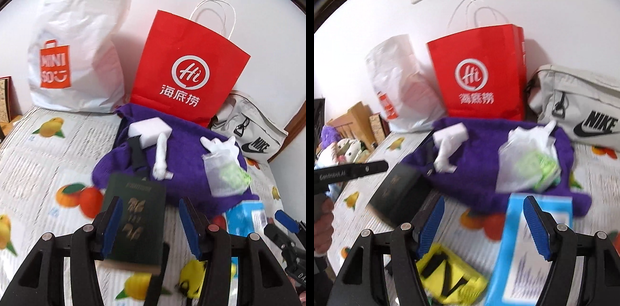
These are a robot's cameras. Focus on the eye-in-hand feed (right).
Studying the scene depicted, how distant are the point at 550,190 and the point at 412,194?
0.235m

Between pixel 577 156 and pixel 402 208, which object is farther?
pixel 577 156

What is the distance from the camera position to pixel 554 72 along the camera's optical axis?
250mm

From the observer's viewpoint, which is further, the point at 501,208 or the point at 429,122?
the point at 429,122

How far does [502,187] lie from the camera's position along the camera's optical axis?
25.0 cm

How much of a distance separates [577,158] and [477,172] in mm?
233

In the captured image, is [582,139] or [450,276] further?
[582,139]

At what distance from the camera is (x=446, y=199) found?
27.2 cm

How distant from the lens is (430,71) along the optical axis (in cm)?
48.5

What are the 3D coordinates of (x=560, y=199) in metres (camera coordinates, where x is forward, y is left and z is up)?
(0.157, -0.121, -0.061)

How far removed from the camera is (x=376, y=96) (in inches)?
27.73

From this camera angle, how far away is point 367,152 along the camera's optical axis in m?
0.965

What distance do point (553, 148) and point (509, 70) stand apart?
7.61 inches

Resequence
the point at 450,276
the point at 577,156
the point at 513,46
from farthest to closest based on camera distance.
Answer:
1. the point at 577,156
2. the point at 513,46
3. the point at 450,276

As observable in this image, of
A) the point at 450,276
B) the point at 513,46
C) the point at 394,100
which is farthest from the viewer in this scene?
the point at 394,100

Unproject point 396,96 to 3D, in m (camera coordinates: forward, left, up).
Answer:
(0.362, 0.202, 0.159)

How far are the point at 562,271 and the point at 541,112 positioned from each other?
0.373 meters

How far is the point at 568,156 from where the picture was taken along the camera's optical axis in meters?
0.236

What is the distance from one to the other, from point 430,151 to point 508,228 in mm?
253

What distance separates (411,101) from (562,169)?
41.5 cm

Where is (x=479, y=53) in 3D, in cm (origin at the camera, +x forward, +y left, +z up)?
(27.8, -2.2, 22.6)

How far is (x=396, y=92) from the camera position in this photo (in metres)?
0.354

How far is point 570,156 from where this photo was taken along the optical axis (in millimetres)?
234
